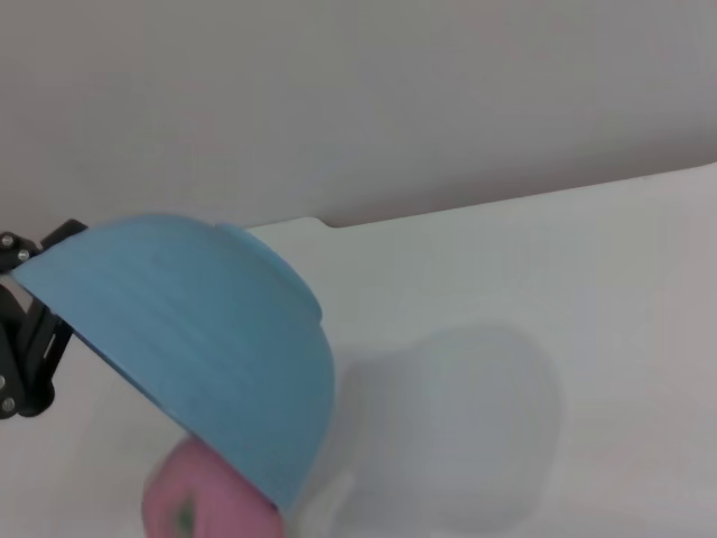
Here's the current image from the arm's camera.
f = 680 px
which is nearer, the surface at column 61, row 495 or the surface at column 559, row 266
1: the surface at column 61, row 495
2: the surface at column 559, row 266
2
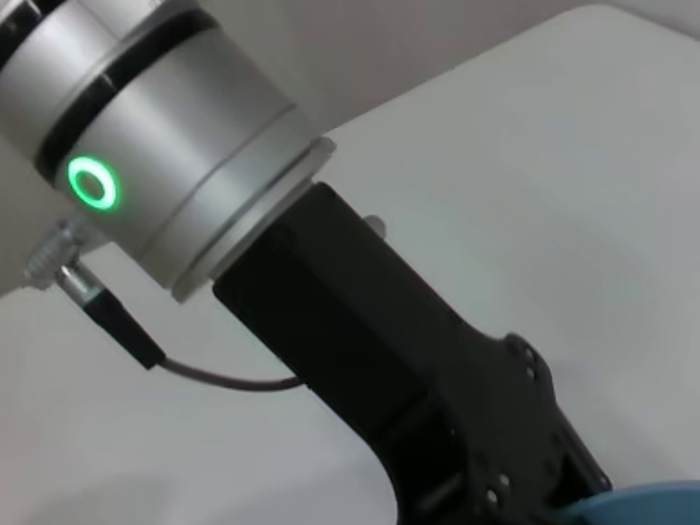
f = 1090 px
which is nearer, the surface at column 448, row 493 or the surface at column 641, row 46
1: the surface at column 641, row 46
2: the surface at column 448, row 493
2
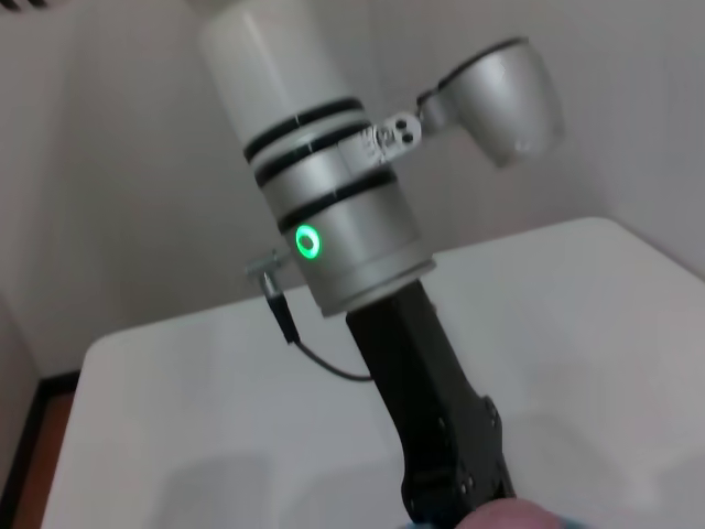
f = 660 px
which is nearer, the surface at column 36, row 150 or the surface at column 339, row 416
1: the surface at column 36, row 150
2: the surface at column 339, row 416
2
